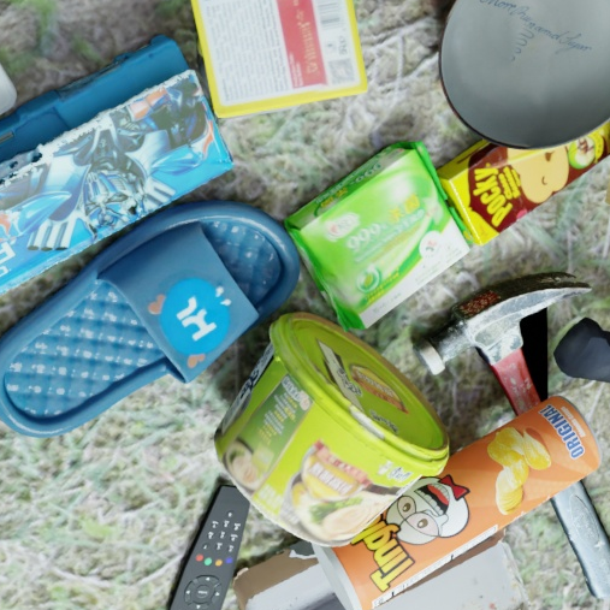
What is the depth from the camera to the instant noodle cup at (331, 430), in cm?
73.0
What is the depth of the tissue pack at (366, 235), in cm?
76.2
